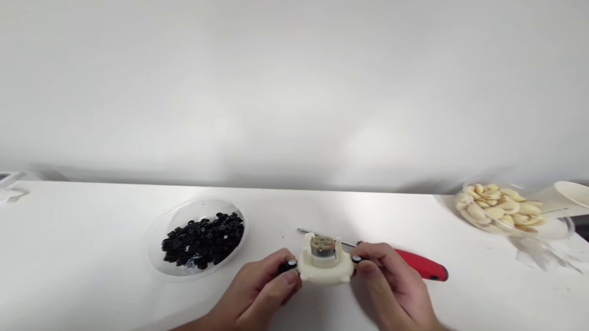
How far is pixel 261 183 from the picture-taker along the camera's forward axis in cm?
45.0

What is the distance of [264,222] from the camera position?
32.2 cm

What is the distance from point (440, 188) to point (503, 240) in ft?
0.697

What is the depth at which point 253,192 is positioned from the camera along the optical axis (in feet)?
1.207

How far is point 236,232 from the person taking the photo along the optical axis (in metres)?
0.273

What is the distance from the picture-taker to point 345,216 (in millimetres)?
333

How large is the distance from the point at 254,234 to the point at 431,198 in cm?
36.7

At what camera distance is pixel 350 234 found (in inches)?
12.16

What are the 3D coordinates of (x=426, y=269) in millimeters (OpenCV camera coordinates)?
(181, 188, 254)

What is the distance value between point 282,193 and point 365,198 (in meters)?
0.171

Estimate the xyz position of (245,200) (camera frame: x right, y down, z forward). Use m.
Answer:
(-0.098, 0.091, 0.348)

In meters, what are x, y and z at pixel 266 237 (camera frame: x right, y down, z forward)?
(-0.047, 0.162, 0.305)

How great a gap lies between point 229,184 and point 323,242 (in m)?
0.326

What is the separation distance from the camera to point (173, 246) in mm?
255

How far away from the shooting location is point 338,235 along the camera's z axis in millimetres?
308

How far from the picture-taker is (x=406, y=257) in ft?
0.881
